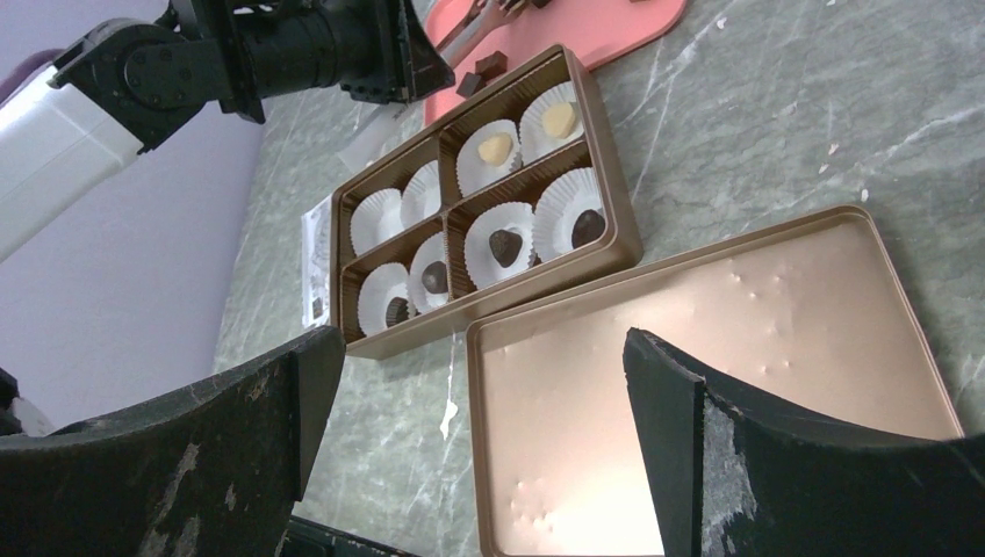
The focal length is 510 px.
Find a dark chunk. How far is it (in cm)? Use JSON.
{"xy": [504, 240], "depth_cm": 47.2}
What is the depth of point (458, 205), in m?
0.47
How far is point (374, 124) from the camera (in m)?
0.45
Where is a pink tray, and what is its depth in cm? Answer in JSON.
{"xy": [603, 28], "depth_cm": 47.9}
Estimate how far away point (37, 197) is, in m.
0.30
